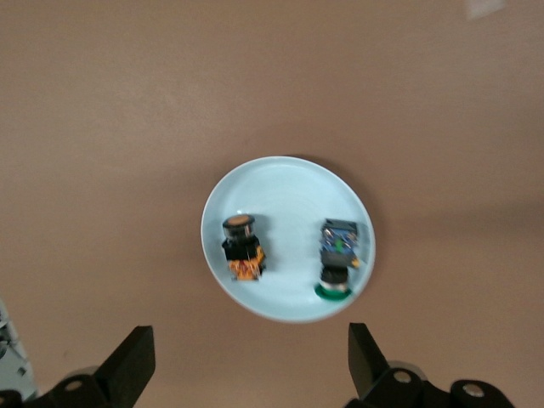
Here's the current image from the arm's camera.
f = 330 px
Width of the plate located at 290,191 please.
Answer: 18.7 centimeters
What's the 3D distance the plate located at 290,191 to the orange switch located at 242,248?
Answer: 7.8 centimeters
